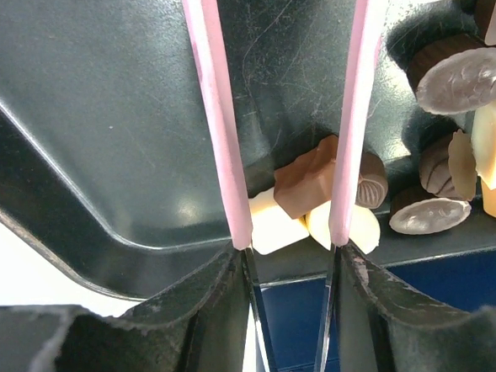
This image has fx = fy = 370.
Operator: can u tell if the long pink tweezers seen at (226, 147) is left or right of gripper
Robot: left
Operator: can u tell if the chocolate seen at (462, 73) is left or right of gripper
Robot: right
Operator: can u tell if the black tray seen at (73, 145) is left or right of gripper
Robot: left
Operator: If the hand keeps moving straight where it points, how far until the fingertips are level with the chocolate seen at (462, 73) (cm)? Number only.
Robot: 2.3
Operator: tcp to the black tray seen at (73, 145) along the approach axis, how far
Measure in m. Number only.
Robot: 0.026
